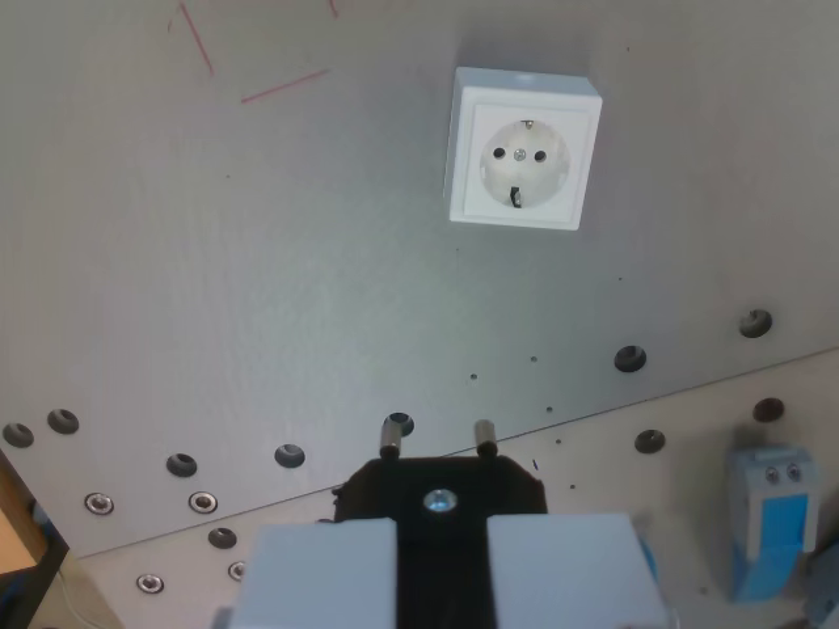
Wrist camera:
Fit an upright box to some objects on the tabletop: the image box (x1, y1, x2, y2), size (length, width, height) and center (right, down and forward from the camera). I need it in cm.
1. white power socket: [444, 67, 602, 229], [6.2, 6.1, 5.4], [4.4, -8.0, 36.9] cm

